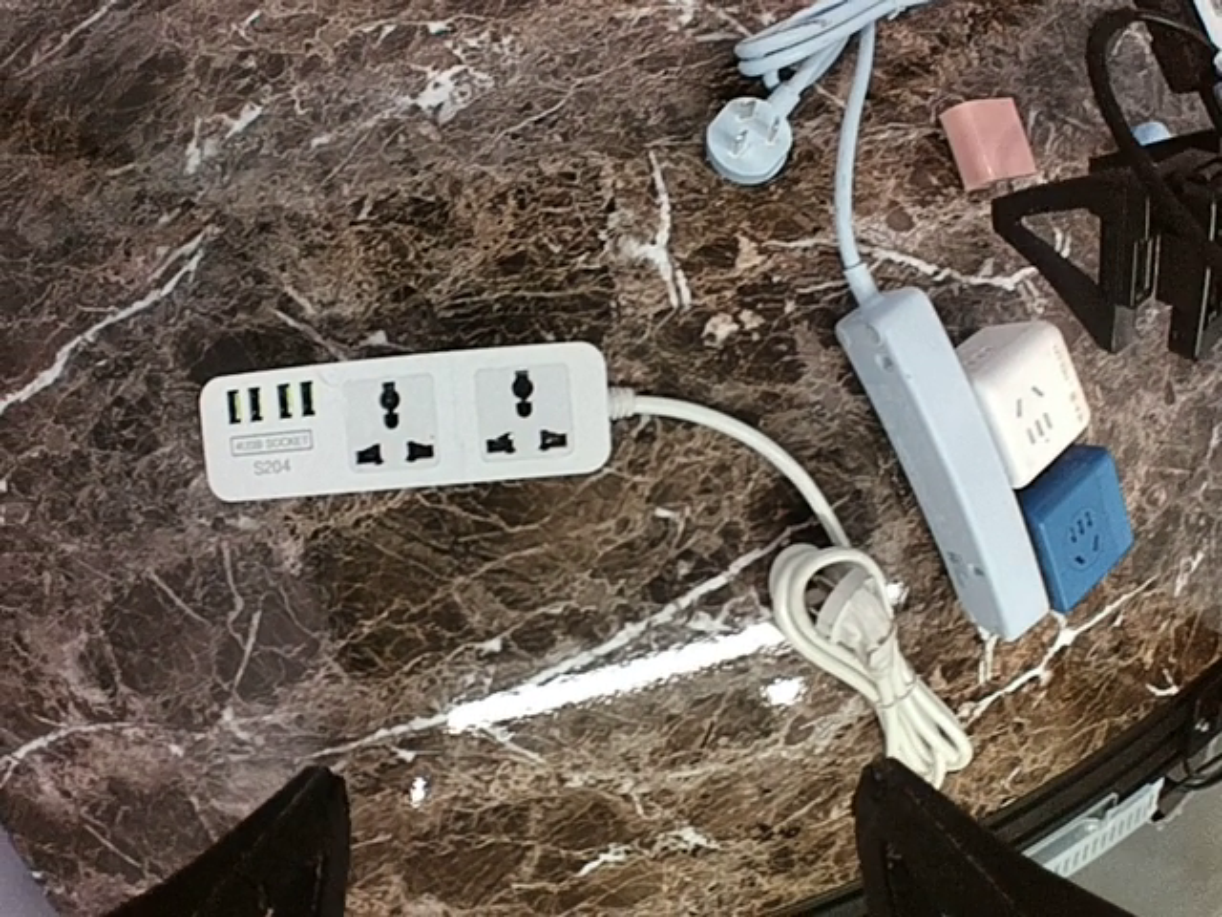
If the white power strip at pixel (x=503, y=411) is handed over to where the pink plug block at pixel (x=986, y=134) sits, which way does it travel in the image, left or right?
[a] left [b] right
[b] right
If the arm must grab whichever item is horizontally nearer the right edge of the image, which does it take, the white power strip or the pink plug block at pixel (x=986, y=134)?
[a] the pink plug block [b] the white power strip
[a] the pink plug block
